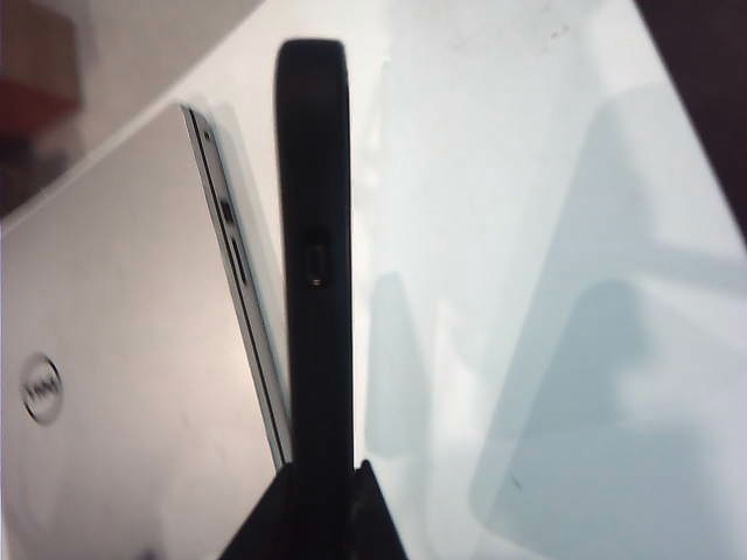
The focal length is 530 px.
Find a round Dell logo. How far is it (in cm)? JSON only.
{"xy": [40, 379], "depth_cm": 32.2}
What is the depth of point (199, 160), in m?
0.265
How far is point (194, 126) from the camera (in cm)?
27.2
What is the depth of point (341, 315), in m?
0.082
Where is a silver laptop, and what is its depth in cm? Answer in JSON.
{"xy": [146, 426], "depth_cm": 27.5}
